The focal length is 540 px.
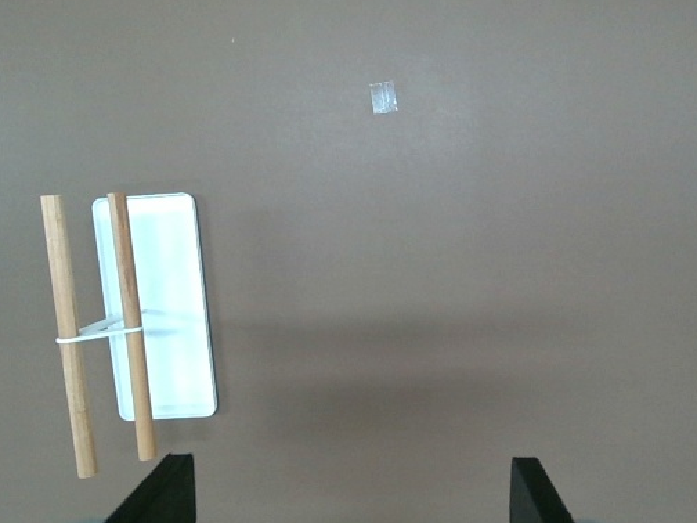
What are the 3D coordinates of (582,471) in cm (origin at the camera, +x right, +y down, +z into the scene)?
(25.4, 22.7, 55.9)

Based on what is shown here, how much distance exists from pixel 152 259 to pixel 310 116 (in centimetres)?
22.2

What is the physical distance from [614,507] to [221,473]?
0.433 m

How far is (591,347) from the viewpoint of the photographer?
1.782ft

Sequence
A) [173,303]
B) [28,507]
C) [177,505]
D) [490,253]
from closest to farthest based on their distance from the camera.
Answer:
1. [177,505]
2. [490,253]
3. [173,303]
4. [28,507]

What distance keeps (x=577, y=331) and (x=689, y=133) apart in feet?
0.747

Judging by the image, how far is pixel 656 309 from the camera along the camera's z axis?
532 millimetres

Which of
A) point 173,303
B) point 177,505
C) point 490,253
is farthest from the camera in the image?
point 173,303

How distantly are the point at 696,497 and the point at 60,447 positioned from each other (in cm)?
70.2

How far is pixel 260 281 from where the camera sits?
22.44 inches

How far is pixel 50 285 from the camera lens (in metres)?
0.594

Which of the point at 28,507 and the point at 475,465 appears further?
the point at 28,507

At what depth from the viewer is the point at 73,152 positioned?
0.574 meters

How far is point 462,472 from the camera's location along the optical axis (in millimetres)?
573

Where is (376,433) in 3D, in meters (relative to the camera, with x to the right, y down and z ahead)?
(0.031, 0.186, 0.577)

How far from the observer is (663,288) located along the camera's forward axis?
52.9cm

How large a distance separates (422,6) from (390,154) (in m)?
0.147

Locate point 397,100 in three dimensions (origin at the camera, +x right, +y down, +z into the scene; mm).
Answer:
(50, -161, 534)

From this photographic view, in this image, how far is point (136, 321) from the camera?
479mm

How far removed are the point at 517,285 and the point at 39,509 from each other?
1.931 ft

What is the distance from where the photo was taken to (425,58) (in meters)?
0.527

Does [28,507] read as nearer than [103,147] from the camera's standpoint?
No

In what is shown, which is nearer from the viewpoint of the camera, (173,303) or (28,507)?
(173,303)
